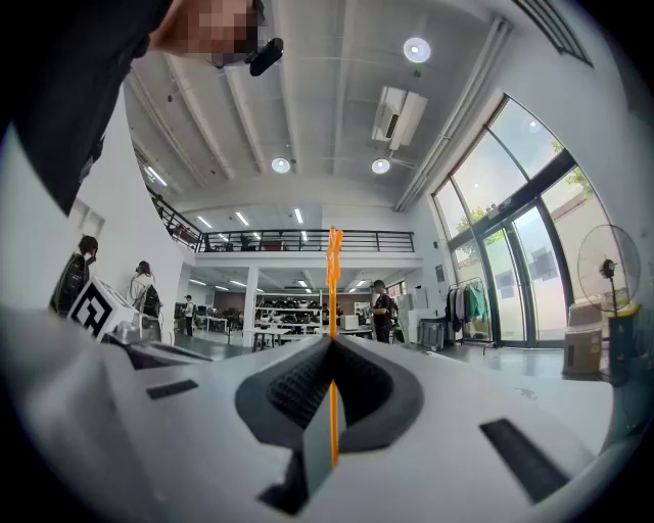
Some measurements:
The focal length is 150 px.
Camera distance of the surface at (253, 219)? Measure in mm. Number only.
7748
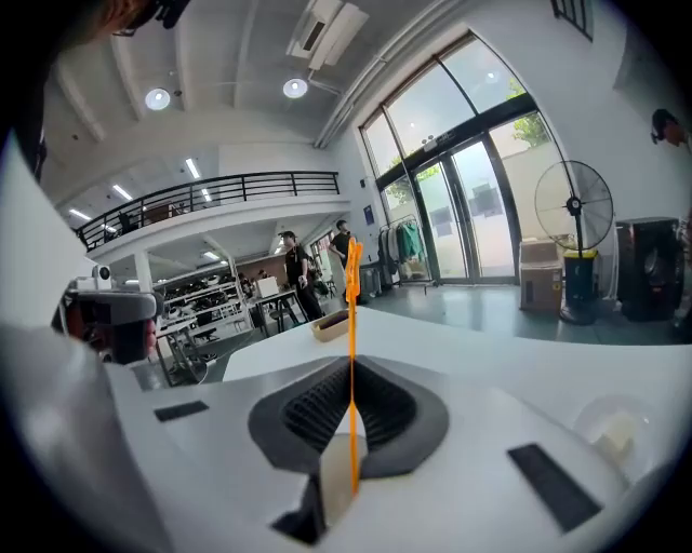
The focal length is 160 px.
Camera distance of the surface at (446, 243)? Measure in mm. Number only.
2963
